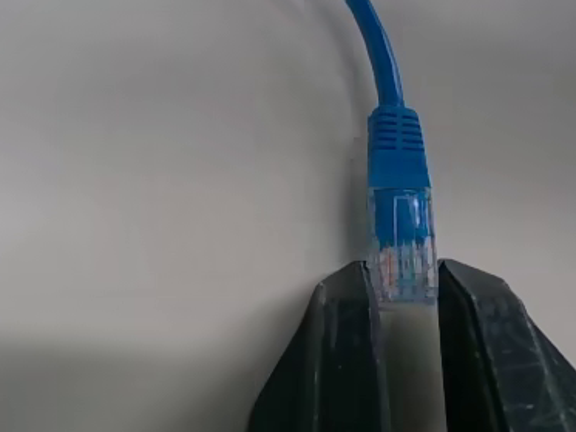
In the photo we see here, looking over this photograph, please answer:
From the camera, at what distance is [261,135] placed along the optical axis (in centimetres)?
12.3

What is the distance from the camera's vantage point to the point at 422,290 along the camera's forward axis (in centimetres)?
9.3

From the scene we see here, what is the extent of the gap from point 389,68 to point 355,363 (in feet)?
0.234

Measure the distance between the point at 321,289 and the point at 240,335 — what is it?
18 millimetres

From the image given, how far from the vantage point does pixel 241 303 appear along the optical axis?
10.0cm

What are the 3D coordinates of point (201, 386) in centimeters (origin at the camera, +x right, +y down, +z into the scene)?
(-1.3, 2.5, 9.0)

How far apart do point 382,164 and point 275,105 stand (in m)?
0.032

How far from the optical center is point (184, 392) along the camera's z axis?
89 millimetres

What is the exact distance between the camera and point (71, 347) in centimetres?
9.4

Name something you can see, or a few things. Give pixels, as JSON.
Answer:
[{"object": "blue cable", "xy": [399, 193]}]

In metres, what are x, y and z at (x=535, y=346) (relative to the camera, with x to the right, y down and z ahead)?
(0.029, 0.015, 0.069)

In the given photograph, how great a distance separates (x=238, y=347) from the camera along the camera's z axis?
0.310ft

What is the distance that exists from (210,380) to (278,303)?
0.017 meters

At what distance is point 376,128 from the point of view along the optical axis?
11.1cm

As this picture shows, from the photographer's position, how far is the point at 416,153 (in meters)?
0.107
